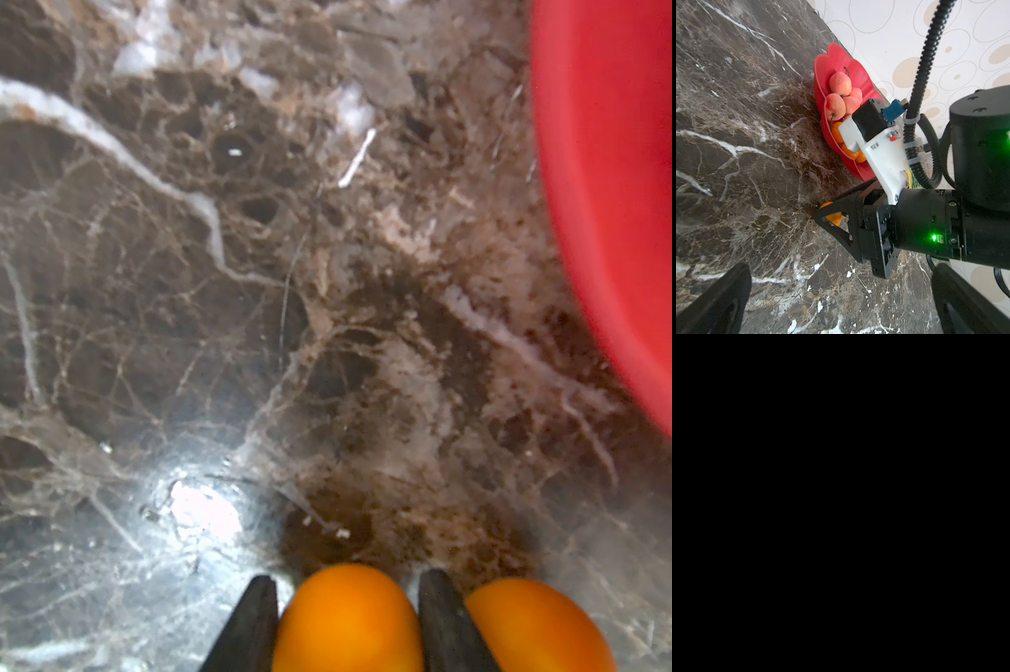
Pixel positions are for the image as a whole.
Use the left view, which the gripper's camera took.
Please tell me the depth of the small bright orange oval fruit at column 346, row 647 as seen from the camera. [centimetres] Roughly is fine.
8

